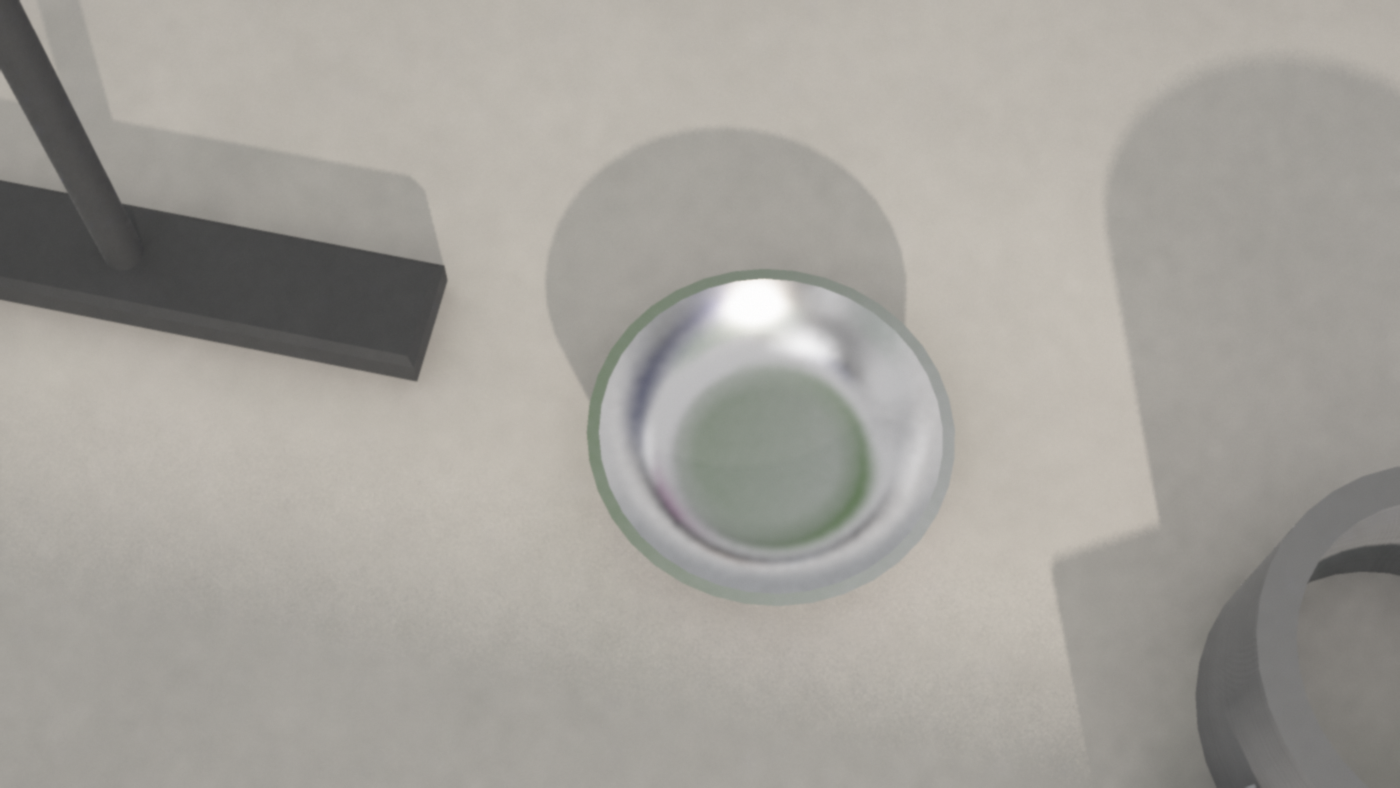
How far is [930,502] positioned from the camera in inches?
17.04

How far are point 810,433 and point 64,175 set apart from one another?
188 millimetres

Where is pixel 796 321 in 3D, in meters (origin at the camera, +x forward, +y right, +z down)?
(0.462, 0.025, -0.018)

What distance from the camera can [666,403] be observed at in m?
0.457

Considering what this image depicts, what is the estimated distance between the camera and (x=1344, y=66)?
513 mm

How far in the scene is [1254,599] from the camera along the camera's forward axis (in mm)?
399

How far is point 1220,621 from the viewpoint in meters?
0.430

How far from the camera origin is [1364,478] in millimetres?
406

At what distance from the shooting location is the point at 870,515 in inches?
17.50

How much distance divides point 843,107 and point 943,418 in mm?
106

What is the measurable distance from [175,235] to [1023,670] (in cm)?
23.9

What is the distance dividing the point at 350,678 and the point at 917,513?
0.459 ft

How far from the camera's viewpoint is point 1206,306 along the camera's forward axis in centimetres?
47.9

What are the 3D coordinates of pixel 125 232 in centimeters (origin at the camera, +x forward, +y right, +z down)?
(45.0, -14.2, -4.0)

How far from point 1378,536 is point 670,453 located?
169 millimetres

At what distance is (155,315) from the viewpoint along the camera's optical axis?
45.8 centimetres

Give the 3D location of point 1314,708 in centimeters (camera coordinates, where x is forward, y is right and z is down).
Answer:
(43.3, 14.6, 7.5)

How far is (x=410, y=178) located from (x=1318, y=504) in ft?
0.806
